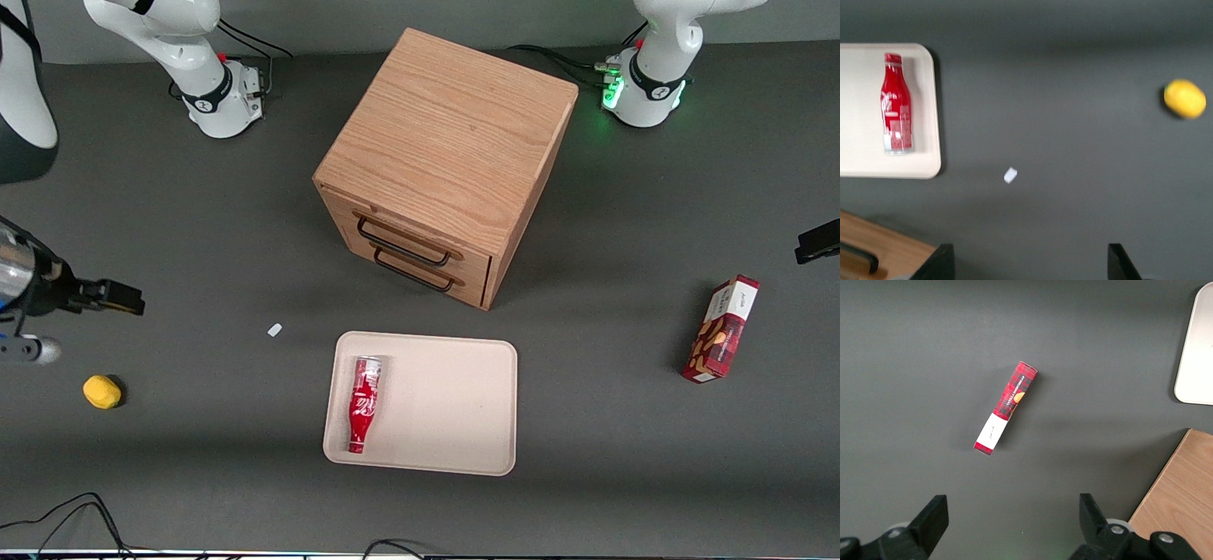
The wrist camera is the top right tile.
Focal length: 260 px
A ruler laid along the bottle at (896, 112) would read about 18.9 centimeters.
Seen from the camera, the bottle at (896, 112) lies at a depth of 50.5 centimeters.
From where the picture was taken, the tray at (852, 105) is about 53.8 centimeters away.
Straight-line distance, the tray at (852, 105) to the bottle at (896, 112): 11.9 centimeters.
